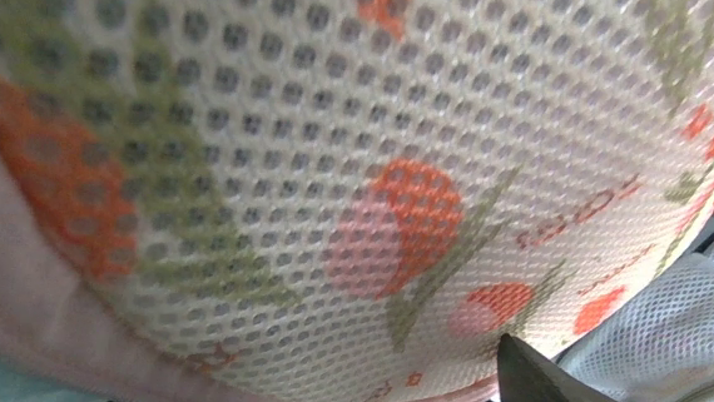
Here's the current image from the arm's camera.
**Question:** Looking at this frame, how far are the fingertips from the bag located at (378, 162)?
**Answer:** It measures 85 mm.

